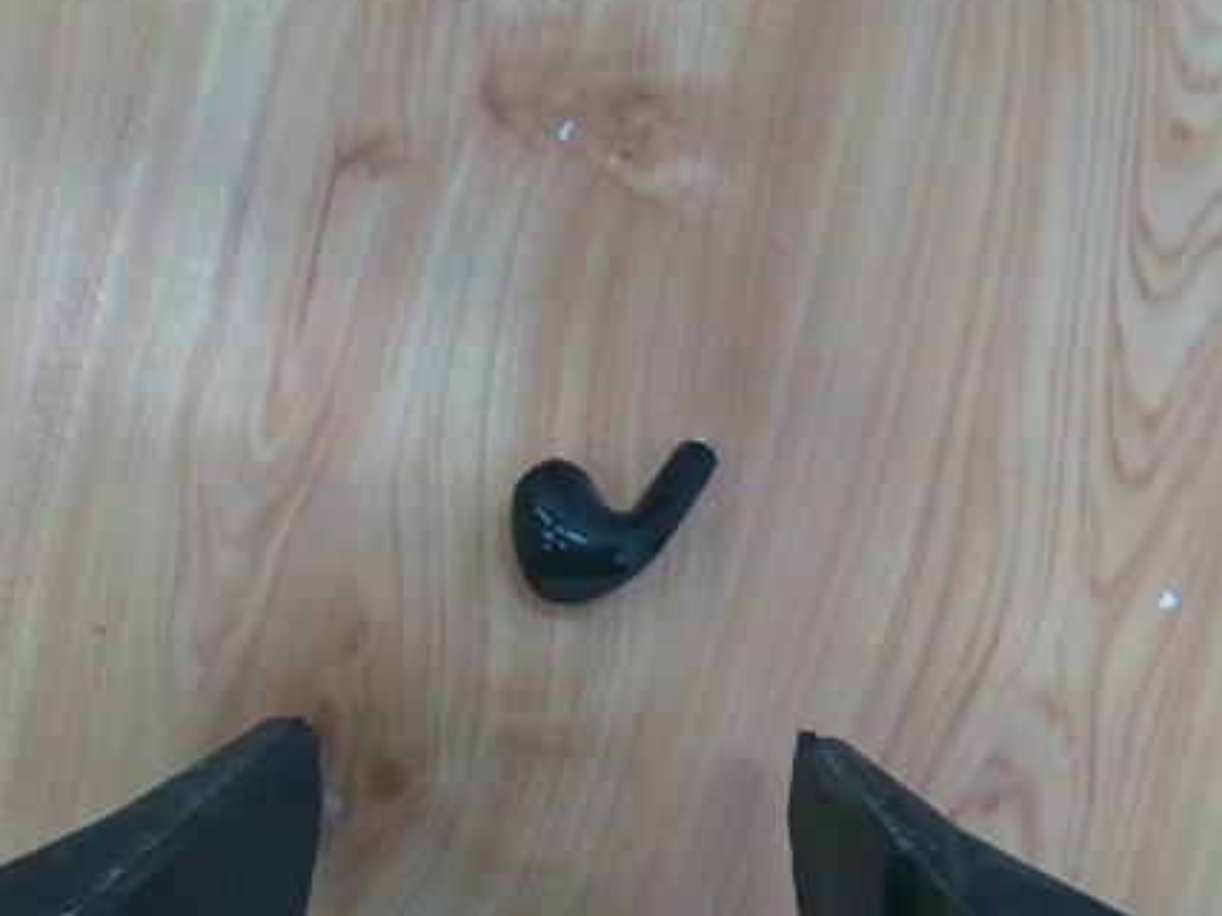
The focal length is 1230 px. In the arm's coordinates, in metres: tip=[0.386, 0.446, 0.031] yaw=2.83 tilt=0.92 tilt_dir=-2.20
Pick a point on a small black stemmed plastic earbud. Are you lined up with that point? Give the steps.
Small black stemmed plastic earbud: at (588, 542)
Spot straight below the gripper: (512, 748)
Error right in the image: about 0.006 m
Error up in the image: about 0.027 m
Image right, in the arm's axes = (cos(yaw), sin(yaw)) = (cos(2.83), sin(2.83)) = (-0.952, 0.307)
Image up, in the arm's axes = (-sin(yaw), cos(yaw)) = (-0.307, -0.952)
Move = error right * image right + error up * image up = 0.006 * (-0.952, 0.307) + 0.027 * (-0.307, -0.952) = (-0.014, -0.024) m
New position = tip + move = (0.386, 0.446) + (-0.014, -0.024) = (0.372, 0.422) m
Distance to move = sqrt((-0.014)^2 + (-0.024)^2) = 0.028 m
Lined up (within 0.02 m)? 0.028 >= 0.02, so no
